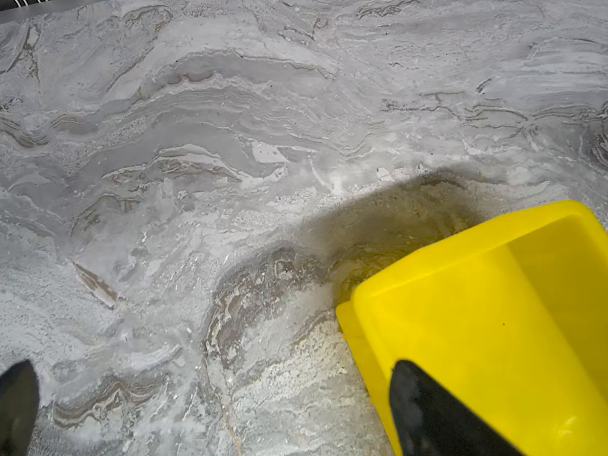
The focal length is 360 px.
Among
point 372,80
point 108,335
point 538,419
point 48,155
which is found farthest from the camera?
point 372,80

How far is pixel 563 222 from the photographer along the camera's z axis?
30.4 centimetres

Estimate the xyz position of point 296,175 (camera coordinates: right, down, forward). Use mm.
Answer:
(-9, -46, 343)

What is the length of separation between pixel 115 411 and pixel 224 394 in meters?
0.08

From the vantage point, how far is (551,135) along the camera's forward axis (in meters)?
0.41

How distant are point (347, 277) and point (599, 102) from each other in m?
0.32

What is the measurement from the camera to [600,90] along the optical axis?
437 millimetres

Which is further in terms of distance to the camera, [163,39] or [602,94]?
[602,94]

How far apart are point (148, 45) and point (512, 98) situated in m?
0.38

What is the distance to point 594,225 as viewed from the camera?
0.979 ft

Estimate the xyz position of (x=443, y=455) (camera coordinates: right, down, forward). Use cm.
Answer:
(2.7, 4.4, 9.3)

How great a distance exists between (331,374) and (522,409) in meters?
0.14

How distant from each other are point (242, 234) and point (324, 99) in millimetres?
156

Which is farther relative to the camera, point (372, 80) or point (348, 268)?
point (372, 80)

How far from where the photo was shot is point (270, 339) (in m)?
0.30

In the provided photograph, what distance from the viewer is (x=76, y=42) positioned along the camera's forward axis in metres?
0.33

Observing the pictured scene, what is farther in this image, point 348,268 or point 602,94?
point 602,94

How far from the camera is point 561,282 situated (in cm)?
33.3

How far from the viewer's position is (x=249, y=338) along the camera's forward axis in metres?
0.30

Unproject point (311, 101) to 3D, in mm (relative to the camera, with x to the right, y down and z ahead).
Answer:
(5, -120, 367)

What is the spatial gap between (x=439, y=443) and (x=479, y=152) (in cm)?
34.5

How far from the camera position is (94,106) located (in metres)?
0.32

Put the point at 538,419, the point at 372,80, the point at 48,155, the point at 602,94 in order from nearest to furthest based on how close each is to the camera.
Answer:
1. the point at 48,155
2. the point at 538,419
3. the point at 372,80
4. the point at 602,94
